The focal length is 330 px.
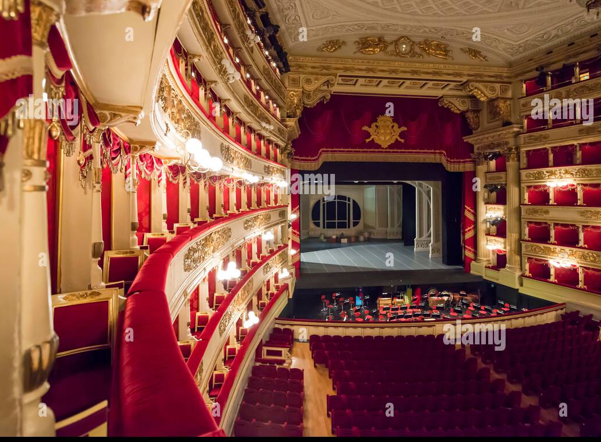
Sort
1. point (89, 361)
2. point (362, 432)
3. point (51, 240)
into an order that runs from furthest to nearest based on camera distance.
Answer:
1. point (362, 432)
2. point (51, 240)
3. point (89, 361)

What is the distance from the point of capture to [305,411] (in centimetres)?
744

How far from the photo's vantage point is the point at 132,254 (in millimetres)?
4582

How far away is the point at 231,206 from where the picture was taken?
9.47 m

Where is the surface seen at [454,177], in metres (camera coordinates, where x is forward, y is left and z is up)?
(18.09, -8.52, 2.44)

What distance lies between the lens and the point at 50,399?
2.35 metres

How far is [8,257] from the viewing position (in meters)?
1.18

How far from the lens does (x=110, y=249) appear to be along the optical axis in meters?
4.89

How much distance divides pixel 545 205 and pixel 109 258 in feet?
53.3

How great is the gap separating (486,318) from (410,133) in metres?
9.29

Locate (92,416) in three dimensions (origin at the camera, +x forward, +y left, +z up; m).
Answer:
(2.27, 1.39, -1.30)

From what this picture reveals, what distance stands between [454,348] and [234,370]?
7.17 meters

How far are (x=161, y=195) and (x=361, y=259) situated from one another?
15237mm

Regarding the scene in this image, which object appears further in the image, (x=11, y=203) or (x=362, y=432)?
(x=362, y=432)

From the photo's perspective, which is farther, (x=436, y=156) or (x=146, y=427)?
(x=436, y=156)

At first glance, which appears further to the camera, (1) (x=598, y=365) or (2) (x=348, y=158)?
(2) (x=348, y=158)

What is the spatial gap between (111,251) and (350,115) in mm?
14117

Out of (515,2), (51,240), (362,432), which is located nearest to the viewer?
(51,240)

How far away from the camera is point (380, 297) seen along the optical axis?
575 inches

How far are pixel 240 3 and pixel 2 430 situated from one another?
884cm

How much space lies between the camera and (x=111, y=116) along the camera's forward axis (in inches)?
133

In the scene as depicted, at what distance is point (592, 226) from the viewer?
12.6 m

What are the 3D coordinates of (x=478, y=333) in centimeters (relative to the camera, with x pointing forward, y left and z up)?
(1143, -613, -385)
